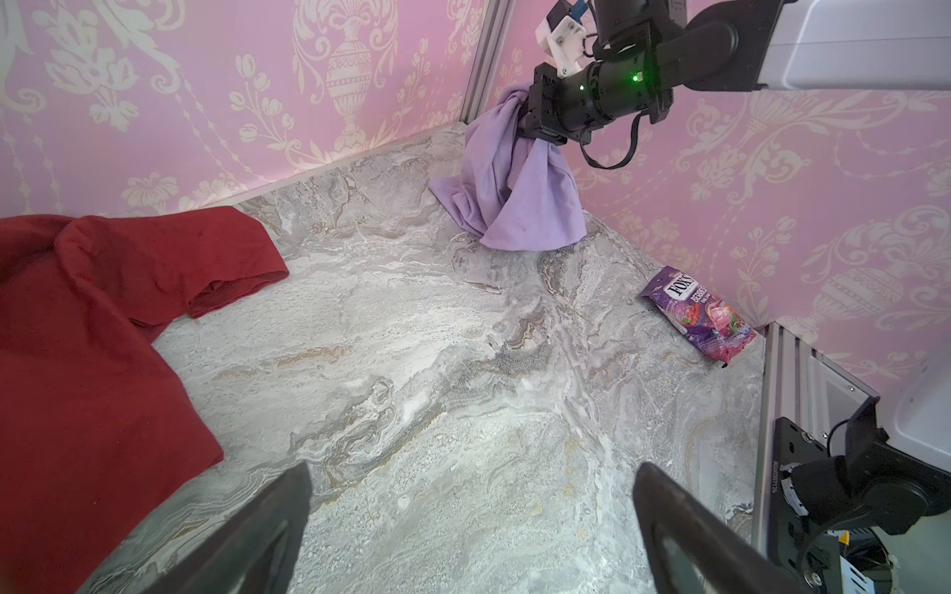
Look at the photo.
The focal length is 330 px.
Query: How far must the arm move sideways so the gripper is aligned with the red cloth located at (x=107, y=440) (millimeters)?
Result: That's 237 millimeters to the left.
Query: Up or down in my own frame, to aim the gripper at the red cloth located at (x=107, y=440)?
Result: Shift down.
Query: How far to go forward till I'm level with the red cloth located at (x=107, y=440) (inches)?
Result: Around 3.8 inches forward.
